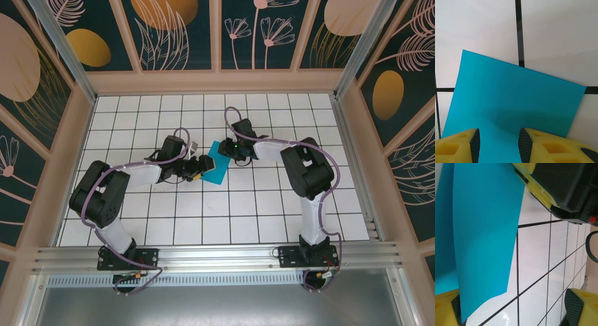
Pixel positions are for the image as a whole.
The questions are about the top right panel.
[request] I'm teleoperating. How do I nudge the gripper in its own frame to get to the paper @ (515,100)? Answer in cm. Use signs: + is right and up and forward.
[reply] (1.0, 2.1, 1.0)
